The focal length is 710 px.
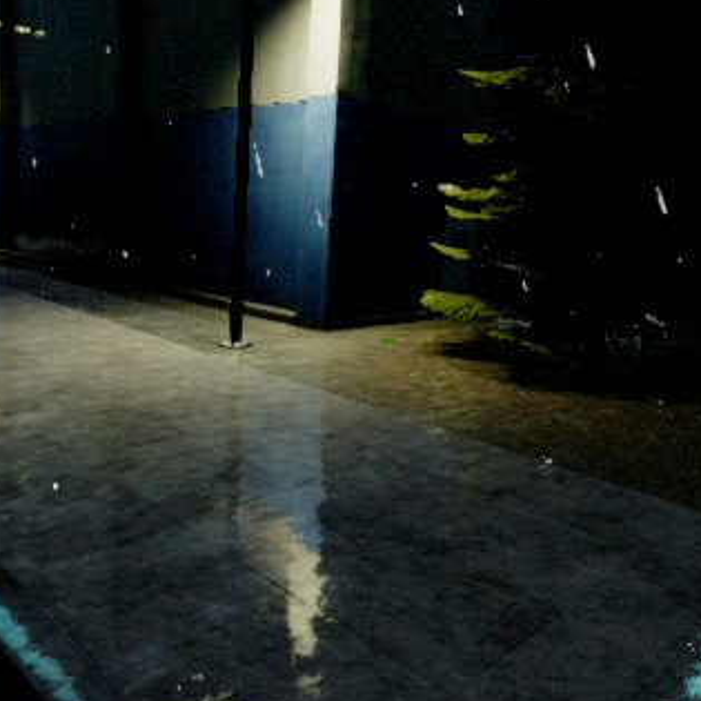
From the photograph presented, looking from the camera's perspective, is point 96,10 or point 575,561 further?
point 96,10

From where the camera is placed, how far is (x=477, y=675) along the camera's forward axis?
4.36 metres

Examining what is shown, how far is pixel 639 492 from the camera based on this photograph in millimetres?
7106

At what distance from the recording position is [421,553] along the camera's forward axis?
5799mm

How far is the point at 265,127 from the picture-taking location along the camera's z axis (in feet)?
57.7

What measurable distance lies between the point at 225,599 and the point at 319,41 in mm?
13141

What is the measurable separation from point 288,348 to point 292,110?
628 cm

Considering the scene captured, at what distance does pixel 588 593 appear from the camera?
17.3 ft

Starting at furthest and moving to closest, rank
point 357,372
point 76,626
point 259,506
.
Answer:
point 357,372
point 259,506
point 76,626

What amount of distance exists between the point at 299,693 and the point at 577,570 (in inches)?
96.2

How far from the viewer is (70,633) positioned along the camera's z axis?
186 inches

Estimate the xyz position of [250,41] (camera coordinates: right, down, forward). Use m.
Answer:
(-1.85, -5.85, 12.99)

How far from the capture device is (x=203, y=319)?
674 inches

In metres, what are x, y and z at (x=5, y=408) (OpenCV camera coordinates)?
(-4.11, 0.63, 9.12)

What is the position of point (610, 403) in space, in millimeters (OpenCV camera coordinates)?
(4080, 789, 10937)

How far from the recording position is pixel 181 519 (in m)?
6.28

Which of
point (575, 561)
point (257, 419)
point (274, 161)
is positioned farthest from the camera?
point (274, 161)

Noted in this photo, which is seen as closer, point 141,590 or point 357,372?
point 141,590

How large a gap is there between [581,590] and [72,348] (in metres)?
9.81

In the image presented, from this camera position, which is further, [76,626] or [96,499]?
[96,499]

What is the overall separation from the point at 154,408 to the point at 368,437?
2.80 metres

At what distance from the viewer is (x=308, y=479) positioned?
7208mm

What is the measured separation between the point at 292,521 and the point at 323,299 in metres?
9.97
